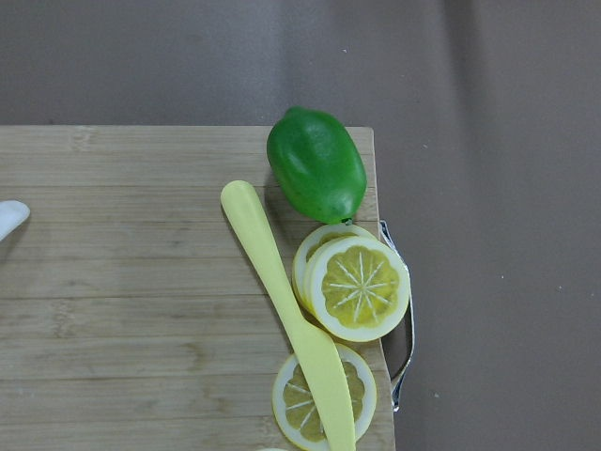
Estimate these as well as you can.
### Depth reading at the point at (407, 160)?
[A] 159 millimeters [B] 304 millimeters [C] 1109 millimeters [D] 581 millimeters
B

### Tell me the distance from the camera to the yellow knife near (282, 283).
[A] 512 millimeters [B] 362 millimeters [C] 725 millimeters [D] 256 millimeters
D

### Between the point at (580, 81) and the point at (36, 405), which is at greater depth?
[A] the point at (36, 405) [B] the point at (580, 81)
B

